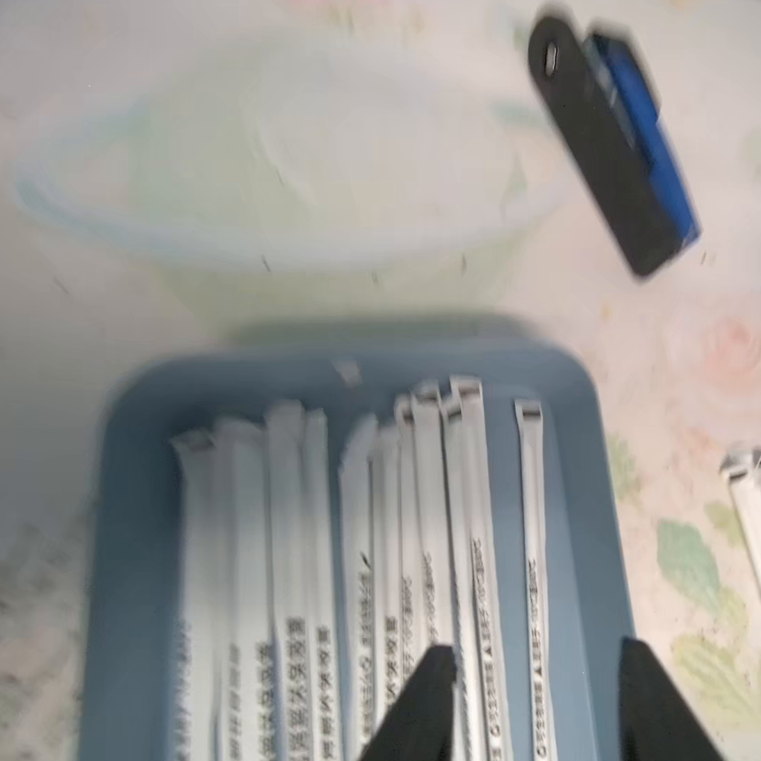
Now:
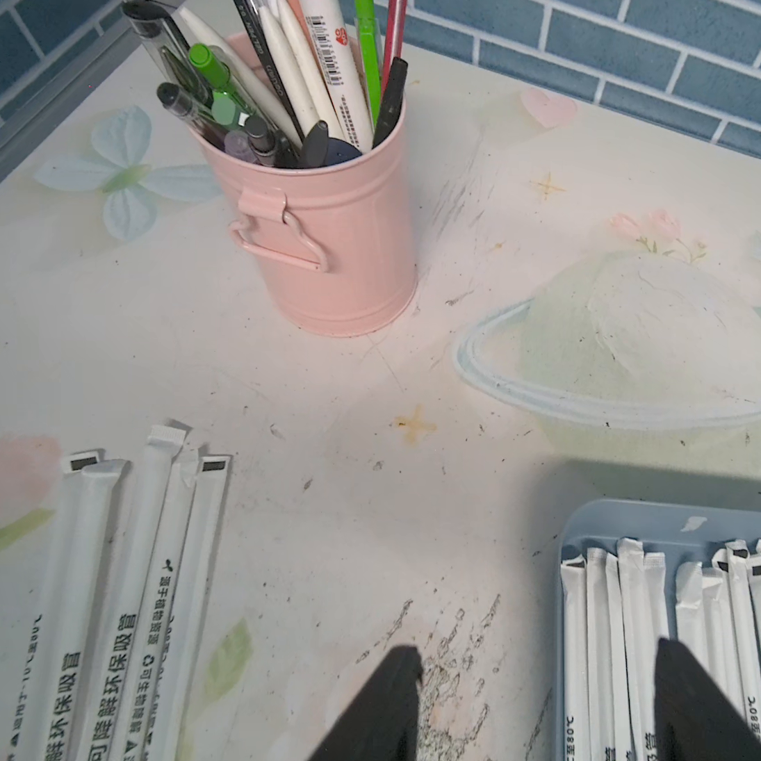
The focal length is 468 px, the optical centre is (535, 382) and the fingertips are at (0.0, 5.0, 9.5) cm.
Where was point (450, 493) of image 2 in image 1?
[9, 380]
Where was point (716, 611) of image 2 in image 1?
[393, 469]
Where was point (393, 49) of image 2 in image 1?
out of view
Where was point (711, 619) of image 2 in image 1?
[385, 478]
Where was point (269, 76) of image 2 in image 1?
out of view
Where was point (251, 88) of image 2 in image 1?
out of view
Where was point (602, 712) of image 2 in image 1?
[232, 606]
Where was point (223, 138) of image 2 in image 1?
out of view
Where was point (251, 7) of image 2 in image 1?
out of view
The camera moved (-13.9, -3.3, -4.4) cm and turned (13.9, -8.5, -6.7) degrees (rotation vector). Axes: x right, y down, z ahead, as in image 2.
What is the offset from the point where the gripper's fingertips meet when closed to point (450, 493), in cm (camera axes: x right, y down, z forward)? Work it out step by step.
In image 1: (9, 380)
Lens distortion: small
Corrected for the turn = (9, 380) rotated by (-13.9, 8.5, 6.7) degrees = (136, 437)
Shift in x = 136 - 450 = -314 px
Pixels from centre = 136 - 535 = -399 px
Depth = (focal length * move right - pixels from centre * move ahead) / shift = (468 * (-13.9) - (-399) * (-4.4)) / (-314) = (-6505.2 - 1755.6) / (-314) = -8260.8 / (-314) = 26.3 cm
Right of the camera ≈ -4.7 cm
Down from the camera ≈ 5.8 cm
From the fingertips = (right, down, depth) - fingertips = (-4.7, 5.8, 26.3) - (0.0, 5.0, 9.5) = (-4.7, 0.8, 16.8) cm
Between the fingers? no
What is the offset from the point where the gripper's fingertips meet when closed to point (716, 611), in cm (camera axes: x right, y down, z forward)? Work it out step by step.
In image 1: (393, 469)
Lens distortion: small
Corrected for the turn = (393, 469) rotated by (-13.9, 8.5, 6.7) degrees = (443, 574)
Shift in x = 443 - 716 = -273 px
Pixels from centre = 443 - 535 = -92 px
Depth = (focal length * move right - pixels from centre * move ahead) / shift = (468 * (-13.9) - (-92) * (-4.4)) / (-273) = (-6505.2 - 404.8) / (-273) = -6910 / (-273) = 25.3 cm
Right of the camera ≈ 9.8 cm
Down from the camera ≈ 11.6 cm
From the fingertips = (right, down, depth) - fingertips = (9.8, 11.6, 25.3) - (0.0, 5.0, 9.5) = (9.8, 6.6, 15.8) cm
Between the fingers? no
